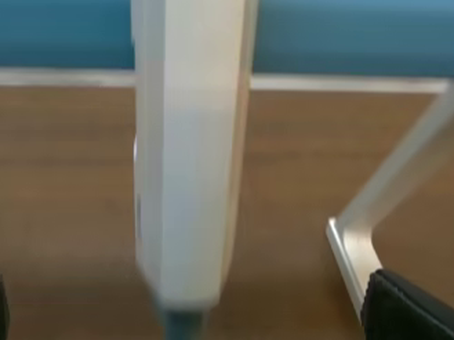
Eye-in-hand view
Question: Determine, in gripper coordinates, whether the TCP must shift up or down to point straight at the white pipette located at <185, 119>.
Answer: up

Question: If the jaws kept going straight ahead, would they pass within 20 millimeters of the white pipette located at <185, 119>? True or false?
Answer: false

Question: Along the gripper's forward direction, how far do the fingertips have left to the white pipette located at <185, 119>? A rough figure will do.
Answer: roughly 2 centimeters

